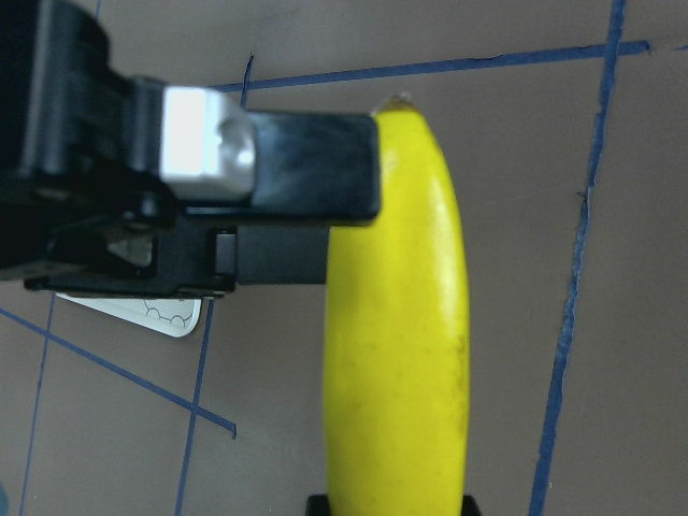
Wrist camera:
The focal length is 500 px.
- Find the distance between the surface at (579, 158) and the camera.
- Approximately 37.6 cm
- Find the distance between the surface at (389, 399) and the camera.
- Approximately 11.8 cm
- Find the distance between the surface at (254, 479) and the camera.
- Approximately 54.0 cm
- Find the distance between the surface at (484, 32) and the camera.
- Approximately 43.0 cm
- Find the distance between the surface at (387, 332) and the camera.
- Approximately 12.0 cm
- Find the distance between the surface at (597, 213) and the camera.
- Approximately 36.6 cm
